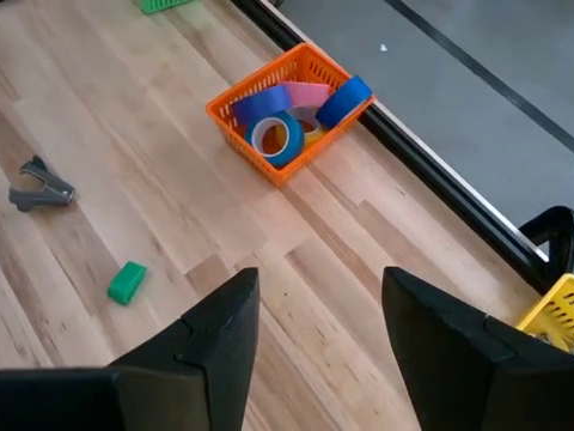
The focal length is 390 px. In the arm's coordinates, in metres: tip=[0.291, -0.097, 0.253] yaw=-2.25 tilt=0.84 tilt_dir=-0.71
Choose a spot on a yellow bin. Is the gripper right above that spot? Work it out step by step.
Yellow bin: pixel (571, 317)
Spot straight below the gripper: (291, 374)
Gap right in the picture ≈ 0.266 m
Gap up in the picture ≈ 0.049 m
Picture right, in the arm's axes = (cos(yaw), sin(yaw)) = (cos(-2.25), sin(-2.25)) = (-0.628, -0.778)
Picture up, in the arm's axes = (-sin(yaw), cos(yaw)) = (0.778, -0.628)
Move = gap right · picture right + gap up · picture up = 0.266 · (-0.628, -0.778) + 0.049 · (0.778, -0.628) = (-0.129, -0.238) m
Goal = tip + move = (0.291, -0.097) + (-0.129, -0.238) = (0.162, -0.335) m
Length of the move = √((-0.129)² + (-0.238)²) = 0.271 m
Lined up (within 0.02 m)? 0.271 ≥ 0.02, so no
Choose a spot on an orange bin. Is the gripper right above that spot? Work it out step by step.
Orange bin: pixel (301, 65)
Spot straight below the gripper: (291, 374)
Gap right in the picture ≈ 0.011 m
Gap up in the picture ≈ 0.338 m
Picture right, in the arm's axes = (cos(yaw), sin(yaw)) = (cos(-2.25), sin(-2.25)) = (-0.628, -0.778)
Picture up, in the arm's axes = (-sin(yaw), cos(yaw)) = (0.778, -0.628)
Move = gap right · picture right + gap up · picture up = 0.011 · (-0.628, -0.778) + 0.338 · (0.778, -0.628) = (0.256, -0.221) m
Goal = tip + move = (0.291, -0.097) + (0.256, -0.221) = (0.547, -0.318) m
Length of the move = √(0.256² + (-0.221)²) = 0.338 m
Lined up (within 0.02 m)? 0.338 ≥ 0.02, so no
